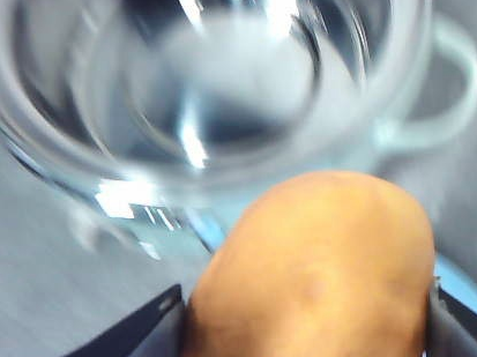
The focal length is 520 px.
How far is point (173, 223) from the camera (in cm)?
26.0
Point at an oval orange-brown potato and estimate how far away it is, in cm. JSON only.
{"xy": [306, 327], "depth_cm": 10.5}
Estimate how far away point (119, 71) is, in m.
0.340
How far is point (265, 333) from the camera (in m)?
0.106
